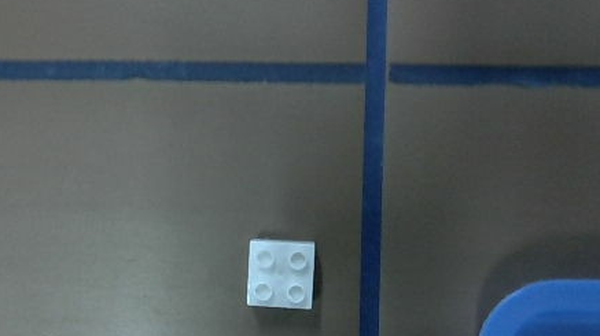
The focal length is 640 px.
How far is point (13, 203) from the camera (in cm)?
33.6
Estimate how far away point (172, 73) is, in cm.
32.8
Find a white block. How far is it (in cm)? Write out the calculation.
Pixel: (279, 265)
Opposite edges: (279, 306), (282, 240)
Apparent span = √((282 − 279)² + (306 − 240)²) = 66 px
Actual span ≈ 3.3 cm
Depth = focal length × actual span / apparent span = 640 × 3.3 / 66 = 32.0 cm
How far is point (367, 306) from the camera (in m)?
0.327
